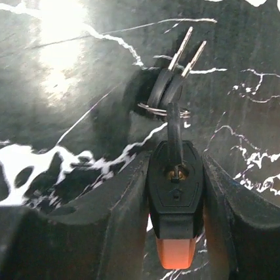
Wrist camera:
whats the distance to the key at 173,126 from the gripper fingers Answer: 1.2in
